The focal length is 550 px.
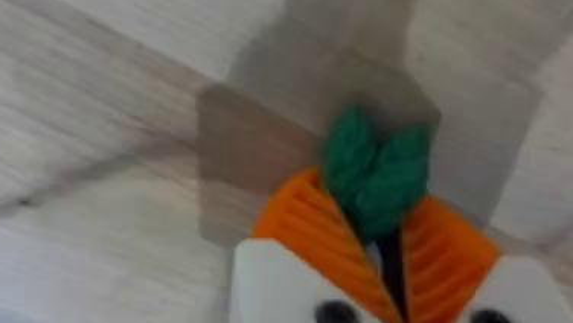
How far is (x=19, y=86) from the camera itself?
0.533 feet

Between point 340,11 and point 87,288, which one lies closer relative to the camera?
point 340,11

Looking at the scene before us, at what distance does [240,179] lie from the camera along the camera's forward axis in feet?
0.62

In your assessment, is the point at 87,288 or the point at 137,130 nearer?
the point at 137,130

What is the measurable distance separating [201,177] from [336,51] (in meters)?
0.06

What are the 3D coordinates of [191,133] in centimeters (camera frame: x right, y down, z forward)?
(-3.1, -0.9, 17.8)

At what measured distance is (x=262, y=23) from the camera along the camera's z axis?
16.4 centimetres

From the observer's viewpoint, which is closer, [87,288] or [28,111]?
[28,111]

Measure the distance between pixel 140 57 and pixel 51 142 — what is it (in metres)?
0.04

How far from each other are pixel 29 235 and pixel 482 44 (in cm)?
16.2

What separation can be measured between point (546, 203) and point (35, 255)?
0.19 m

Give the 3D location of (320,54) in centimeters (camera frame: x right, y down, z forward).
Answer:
(1.0, -3.2, 17.0)

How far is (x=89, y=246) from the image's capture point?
196 mm

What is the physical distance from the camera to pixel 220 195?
7.54 inches

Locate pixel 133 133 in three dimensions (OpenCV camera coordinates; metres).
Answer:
(-0.049, -0.009, 0.175)

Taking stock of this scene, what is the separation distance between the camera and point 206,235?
199 mm

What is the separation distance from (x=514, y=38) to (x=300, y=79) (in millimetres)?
63

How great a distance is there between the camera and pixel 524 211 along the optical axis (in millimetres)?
211

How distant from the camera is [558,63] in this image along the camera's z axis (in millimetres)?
183

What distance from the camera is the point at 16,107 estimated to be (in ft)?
0.54

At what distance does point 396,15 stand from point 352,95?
2.6 centimetres
